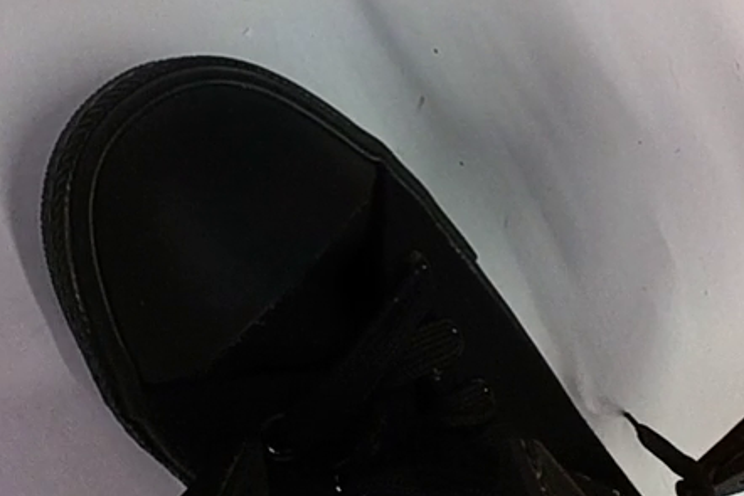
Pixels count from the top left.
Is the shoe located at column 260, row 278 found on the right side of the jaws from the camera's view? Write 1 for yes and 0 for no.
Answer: 0
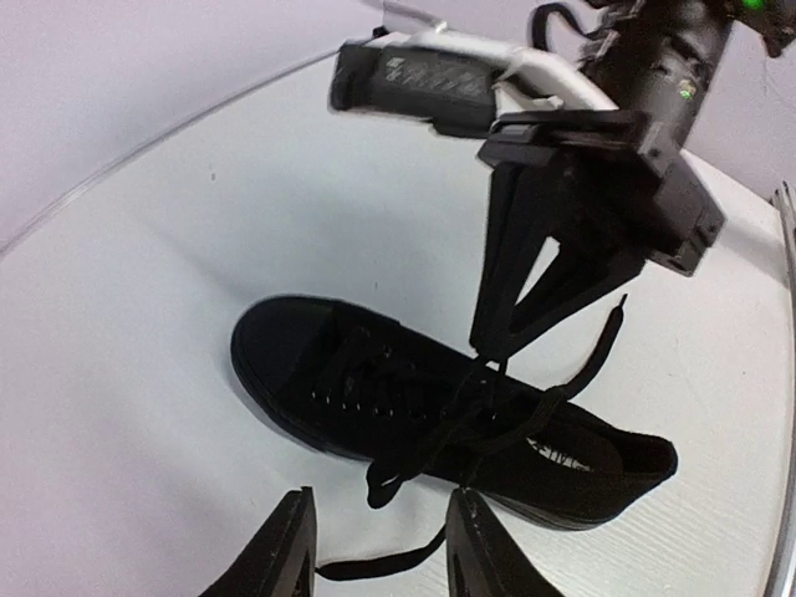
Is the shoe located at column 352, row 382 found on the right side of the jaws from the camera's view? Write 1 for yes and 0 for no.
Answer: 0
